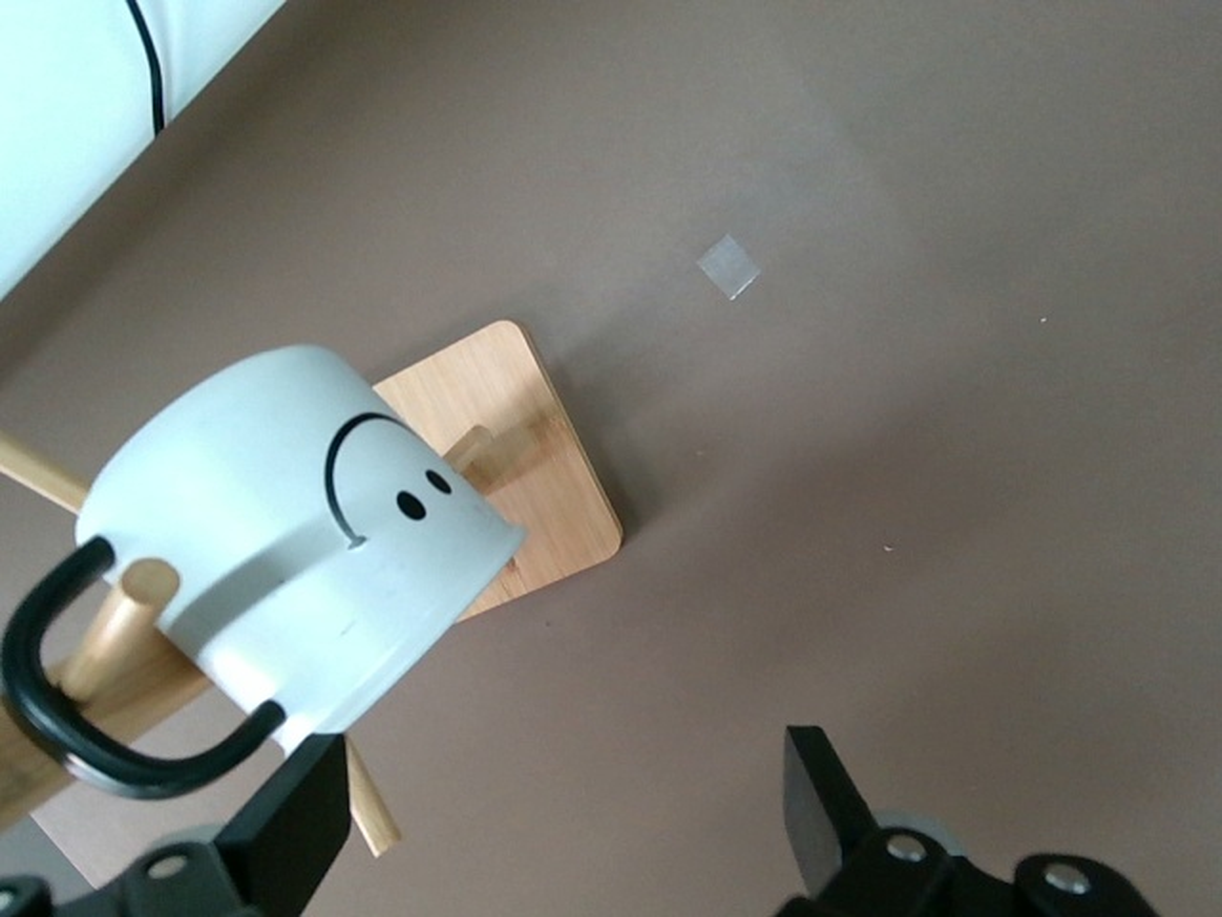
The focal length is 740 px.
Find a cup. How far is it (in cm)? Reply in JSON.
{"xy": [325, 543], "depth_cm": 18.4}
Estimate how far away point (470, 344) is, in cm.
45.1
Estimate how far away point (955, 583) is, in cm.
43.9
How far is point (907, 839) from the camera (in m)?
0.104
